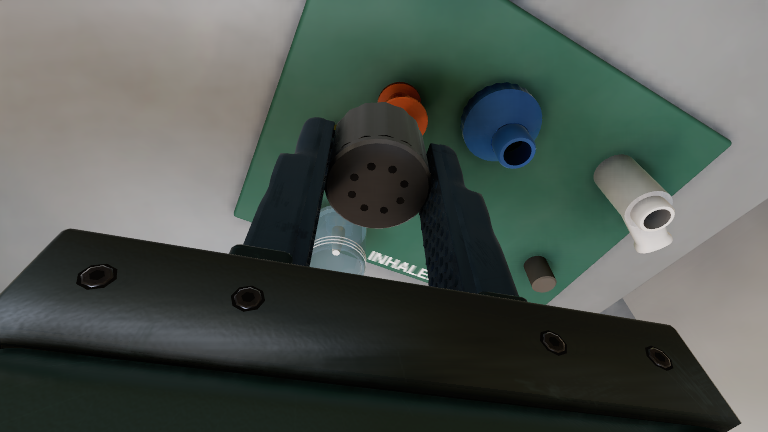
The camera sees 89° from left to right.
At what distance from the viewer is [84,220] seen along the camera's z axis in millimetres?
318

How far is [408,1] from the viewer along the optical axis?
0.22 meters

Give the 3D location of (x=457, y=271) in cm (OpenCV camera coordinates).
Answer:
(1.8, 1.4, 9.6)

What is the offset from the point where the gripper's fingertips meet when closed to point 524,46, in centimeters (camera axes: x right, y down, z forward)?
(8.6, -7.7, 8.2)

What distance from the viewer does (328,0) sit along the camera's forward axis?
21.6 cm

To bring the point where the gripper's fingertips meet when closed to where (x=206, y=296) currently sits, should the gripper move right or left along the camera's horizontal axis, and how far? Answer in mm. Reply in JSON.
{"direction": "left", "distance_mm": 23}

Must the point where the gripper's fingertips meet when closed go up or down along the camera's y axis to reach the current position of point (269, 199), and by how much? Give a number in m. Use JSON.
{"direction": "down", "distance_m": 0.019}

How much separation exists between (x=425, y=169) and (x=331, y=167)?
0.099 feet

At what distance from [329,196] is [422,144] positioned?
39 millimetres

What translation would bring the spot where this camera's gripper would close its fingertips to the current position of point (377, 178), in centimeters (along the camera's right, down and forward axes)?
(0.0, 1.1, -2.2)

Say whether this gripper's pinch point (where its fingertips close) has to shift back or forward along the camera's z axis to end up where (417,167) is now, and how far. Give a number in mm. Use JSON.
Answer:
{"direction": "back", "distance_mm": 24}

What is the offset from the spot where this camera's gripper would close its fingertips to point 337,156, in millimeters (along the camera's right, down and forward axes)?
(-12, 5, -27)

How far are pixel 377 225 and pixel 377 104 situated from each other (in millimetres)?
44

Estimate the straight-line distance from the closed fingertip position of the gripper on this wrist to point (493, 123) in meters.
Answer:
0.11

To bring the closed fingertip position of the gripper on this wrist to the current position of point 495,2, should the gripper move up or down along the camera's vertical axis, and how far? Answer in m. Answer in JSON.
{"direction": "up", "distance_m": 0.095}

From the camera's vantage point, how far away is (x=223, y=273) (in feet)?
0.20

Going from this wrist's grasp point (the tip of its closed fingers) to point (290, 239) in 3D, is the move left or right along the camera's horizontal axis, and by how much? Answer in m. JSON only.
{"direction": "left", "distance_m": 0.018}

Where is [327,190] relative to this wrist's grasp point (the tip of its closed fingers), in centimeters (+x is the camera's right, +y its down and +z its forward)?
(-1.6, 1.5, -1.9)

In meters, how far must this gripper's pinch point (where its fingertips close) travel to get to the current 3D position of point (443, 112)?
0.12

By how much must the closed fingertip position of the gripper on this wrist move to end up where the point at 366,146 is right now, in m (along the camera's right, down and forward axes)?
(-0.003, 0.002, -0.029)
